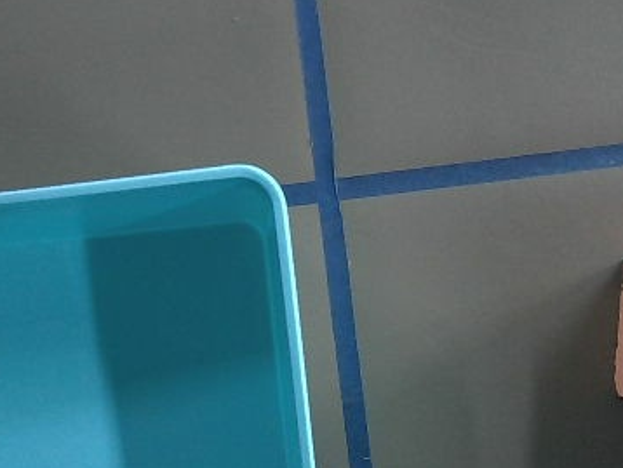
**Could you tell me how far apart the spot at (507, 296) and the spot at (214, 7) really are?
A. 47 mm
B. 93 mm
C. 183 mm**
C. 183 mm

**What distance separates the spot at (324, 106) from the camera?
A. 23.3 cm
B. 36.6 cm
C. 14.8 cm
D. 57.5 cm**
B. 36.6 cm

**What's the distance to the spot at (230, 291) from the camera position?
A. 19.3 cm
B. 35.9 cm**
B. 35.9 cm

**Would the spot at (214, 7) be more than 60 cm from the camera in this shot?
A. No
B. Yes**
A. No

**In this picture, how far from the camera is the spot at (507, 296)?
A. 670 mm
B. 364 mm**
B. 364 mm

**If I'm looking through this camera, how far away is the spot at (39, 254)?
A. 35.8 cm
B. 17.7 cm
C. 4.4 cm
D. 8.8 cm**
A. 35.8 cm

